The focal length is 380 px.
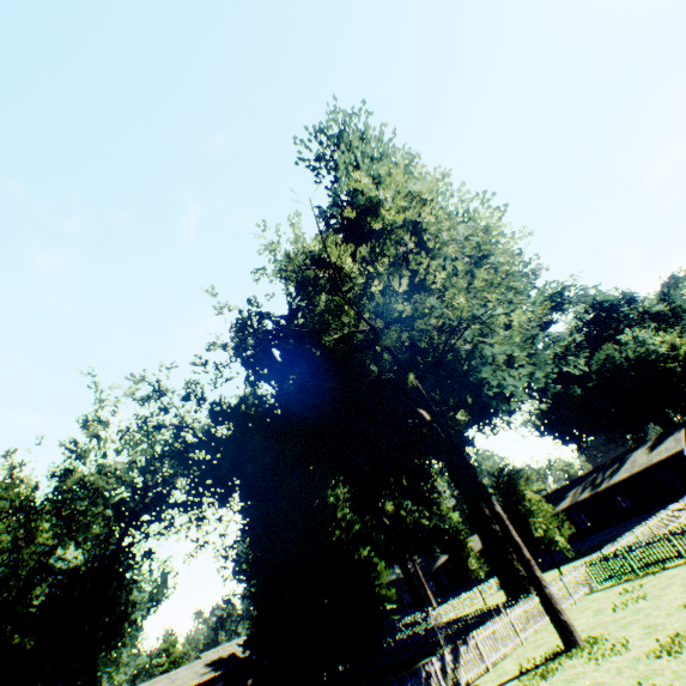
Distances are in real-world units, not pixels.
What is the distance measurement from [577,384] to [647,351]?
9630mm

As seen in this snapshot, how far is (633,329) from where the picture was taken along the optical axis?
52.4 meters

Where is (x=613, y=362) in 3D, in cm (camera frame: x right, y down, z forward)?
(3789, 257, 5354)

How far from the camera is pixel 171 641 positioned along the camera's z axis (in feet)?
211

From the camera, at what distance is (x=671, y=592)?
14782mm

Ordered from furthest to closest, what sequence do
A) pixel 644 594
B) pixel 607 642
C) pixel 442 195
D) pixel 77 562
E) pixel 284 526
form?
pixel 77 562, pixel 442 195, pixel 284 526, pixel 644 594, pixel 607 642

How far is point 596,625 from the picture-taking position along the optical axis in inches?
592

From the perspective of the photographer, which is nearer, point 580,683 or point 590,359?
point 580,683

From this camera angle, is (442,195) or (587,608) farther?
(442,195)

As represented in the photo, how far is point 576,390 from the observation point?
5069 cm

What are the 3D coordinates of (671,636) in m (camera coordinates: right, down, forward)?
(9.06, 8.07, 10.79)

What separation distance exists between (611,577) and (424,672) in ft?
43.1

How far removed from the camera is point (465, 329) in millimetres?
18380

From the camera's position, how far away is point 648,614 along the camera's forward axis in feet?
44.3

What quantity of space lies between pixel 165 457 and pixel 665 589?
25267mm

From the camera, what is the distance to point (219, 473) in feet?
67.7

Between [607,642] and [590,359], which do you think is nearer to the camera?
[607,642]

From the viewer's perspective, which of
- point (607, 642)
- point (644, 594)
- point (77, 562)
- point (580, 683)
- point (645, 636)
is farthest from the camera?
point (77, 562)

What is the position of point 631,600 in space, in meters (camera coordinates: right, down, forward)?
(11.95, 10.62, 16.14)

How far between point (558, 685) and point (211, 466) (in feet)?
55.5

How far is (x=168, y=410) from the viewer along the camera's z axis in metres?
20.7

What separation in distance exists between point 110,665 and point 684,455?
6141 centimetres

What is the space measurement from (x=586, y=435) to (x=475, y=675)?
4887cm
